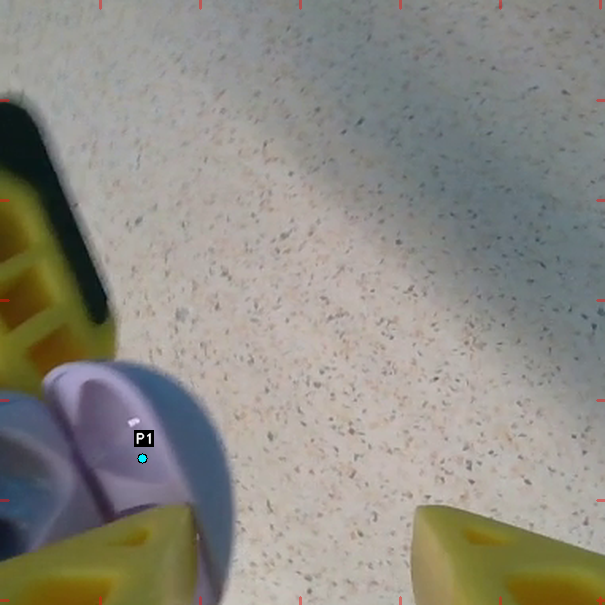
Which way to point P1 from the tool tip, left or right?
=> left
